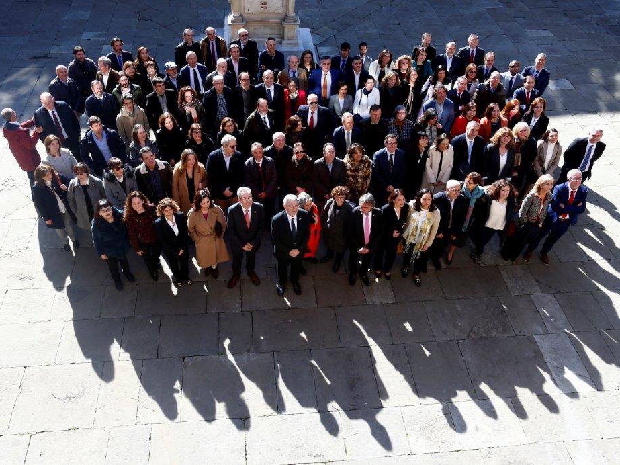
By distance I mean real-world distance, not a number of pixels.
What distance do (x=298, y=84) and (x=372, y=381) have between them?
224 inches

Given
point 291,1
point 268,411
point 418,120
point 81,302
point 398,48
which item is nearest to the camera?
point 268,411

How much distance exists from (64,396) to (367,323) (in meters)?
3.89

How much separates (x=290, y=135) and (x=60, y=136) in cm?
385

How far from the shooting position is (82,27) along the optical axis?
1396 centimetres

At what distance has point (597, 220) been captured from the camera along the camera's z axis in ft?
28.2

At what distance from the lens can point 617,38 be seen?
1452cm

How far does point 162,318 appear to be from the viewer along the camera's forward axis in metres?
6.78

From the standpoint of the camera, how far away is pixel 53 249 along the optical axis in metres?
7.68

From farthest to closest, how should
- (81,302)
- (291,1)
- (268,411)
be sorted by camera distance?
(291,1), (81,302), (268,411)

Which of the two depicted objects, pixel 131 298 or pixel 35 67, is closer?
pixel 131 298

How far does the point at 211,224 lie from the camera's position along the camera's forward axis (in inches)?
264

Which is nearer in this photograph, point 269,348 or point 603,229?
point 269,348

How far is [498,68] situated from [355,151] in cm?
803

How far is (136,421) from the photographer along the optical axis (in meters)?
5.67

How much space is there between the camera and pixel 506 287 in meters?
7.42

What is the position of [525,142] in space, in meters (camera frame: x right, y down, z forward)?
(3.45, -1.43, 7.86)

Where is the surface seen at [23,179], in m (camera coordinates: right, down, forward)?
(-5.16, -0.95, 8.93)

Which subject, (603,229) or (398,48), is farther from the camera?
(398,48)

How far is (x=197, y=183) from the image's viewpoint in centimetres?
720

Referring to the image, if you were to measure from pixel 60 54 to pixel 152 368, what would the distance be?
1014 cm

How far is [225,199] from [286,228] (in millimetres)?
1613

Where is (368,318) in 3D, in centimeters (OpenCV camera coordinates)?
(82, 121, 689)
